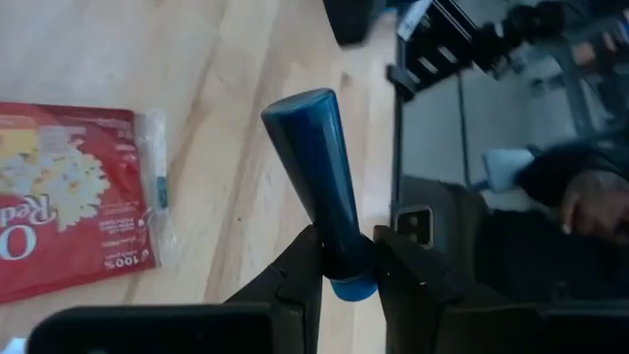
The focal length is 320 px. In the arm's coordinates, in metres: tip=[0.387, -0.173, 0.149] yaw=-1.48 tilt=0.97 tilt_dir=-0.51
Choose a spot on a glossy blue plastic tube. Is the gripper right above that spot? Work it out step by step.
Glossy blue plastic tube: pixel (319, 172)
Where the gripper would land: (194, 273)
Error right in the image: about -0.026 m (as if seen from straight overhead; perspective puts the point's pixel right of the landing spot)
Error up in the image: about 0.010 m
Image right, in the arm's axes = (cos(yaw), sin(yaw)) = (cos(-1.48), sin(-1.48)) = (0.091, -0.996)
Image up, in the arm's axes = (-sin(yaw), cos(yaw)) = (0.996, 0.091)
Move = error right * image right + error up * image up = -0.026 * (0.091, -0.996) + 0.010 * (0.996, 0.091) = (0.008, 0.027) m
Goal = tip + move = (0.387, -0.173) + (0.008, 0.027) = (0.395, -0.146) m
Distance to move = sqrt(0.008^2 + 0.027^2) = 0.028 m
Lined up (within 0.02 m)? 0.028 >= 0.02, so no
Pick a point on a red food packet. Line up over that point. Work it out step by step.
Red food packet: pixel (59, 197)
Where the gripper would land: (194, 273)
Error right in the image: about -0.083 m
Error up in the image: about 0.034 m
Image right, in the arm's axes = (cos(yaw), sin(yaw)) = (cos(-1.48), sin(-1.48)) = (0.091, -0.996)
Image up, in the arm's axes = (-sin(yaw), cos(yaw)) = (0.996, 0.091)
Move = error right * image right + error up * image up = -0.083 * (0.091, -0.996) + 0.034 * (0.996, 0.091) = (0.026, 0.086) m
Goal = tip + move = (0.387, -0.173) + (0.026, 0.086) = (0.413, -0.087) m
Distance to move = sqrt(0.026^2 + 0.086^2) = 0.090 m
Lined up to begin with (within 0.02 m)? 0.090 >= 0.02, so no
